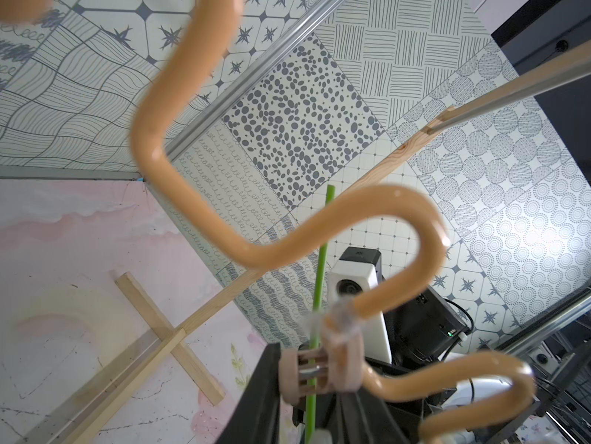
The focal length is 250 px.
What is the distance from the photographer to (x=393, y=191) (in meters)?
0.061

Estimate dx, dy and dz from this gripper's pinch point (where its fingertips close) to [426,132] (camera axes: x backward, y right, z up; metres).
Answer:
(-0.269, 0.195, 0.176)

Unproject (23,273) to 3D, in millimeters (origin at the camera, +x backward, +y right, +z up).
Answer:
(-351, -361, -64)

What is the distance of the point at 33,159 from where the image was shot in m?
0.462

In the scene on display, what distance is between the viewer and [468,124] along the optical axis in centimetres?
63.0

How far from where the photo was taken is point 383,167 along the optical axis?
14.93 inches

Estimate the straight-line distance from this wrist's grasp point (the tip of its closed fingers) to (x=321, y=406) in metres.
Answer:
0.088

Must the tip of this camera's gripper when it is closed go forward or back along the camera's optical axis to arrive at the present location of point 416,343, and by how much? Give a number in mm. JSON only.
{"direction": "forward", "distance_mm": 147}

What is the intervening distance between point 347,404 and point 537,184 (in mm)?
860

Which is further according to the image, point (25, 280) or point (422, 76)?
point (422, 76)

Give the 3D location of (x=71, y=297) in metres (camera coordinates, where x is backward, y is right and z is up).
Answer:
(-0.382, -0.325, -0.102)

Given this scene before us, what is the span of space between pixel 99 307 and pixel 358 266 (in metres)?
0.425

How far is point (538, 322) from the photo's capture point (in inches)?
26.78

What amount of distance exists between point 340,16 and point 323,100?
203 millimetres

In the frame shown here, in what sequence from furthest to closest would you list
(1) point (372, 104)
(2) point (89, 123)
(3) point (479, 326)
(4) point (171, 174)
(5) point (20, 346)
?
(3) point (479, 326) → (1) point (372, 104) → (2) point (89, 123) → (5) point (20, 346) → (4) point (171, 174)

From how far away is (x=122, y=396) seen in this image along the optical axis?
1.036ft

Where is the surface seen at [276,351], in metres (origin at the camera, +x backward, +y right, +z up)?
(-0.088, -0.007, -0.042)

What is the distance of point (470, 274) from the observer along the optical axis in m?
0.690

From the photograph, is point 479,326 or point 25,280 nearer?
point 25,280

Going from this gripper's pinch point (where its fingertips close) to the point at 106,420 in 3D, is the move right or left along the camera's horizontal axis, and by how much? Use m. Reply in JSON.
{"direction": "left", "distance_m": 0.214}

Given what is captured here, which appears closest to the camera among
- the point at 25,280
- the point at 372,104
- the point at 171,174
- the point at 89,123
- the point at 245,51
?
the point at 171,174

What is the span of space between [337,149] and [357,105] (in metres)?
0.122

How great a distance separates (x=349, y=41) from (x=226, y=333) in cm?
76.5

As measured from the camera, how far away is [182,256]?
0.644 metres

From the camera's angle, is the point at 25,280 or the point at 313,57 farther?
the point at 313,57

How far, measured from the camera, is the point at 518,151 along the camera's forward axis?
24.49 inches

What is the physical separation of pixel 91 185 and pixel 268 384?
63.7 cm
